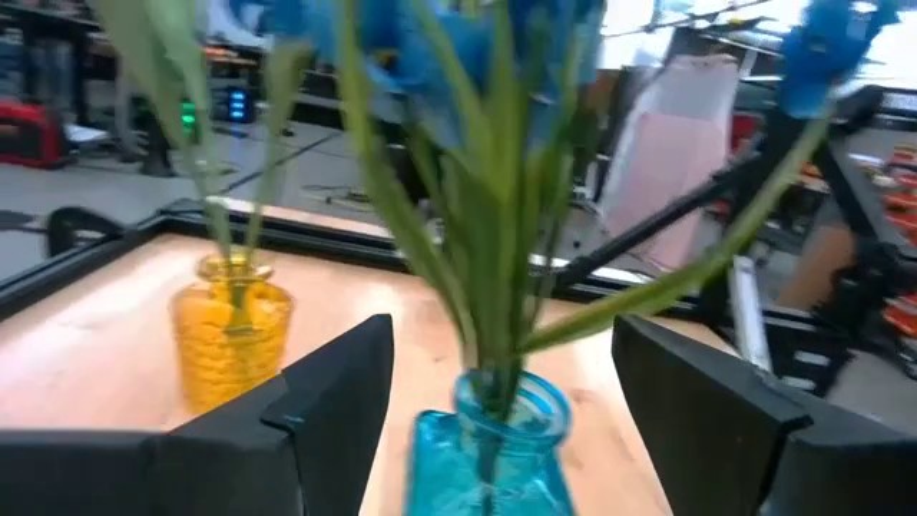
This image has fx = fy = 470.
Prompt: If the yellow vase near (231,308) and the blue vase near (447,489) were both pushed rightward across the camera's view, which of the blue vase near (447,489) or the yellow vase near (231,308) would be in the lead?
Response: The blue vase

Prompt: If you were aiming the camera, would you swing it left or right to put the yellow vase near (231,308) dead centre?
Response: Left

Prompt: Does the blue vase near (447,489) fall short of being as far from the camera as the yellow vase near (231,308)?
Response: Yes

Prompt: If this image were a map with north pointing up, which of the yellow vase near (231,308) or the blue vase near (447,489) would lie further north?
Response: The yellow vase

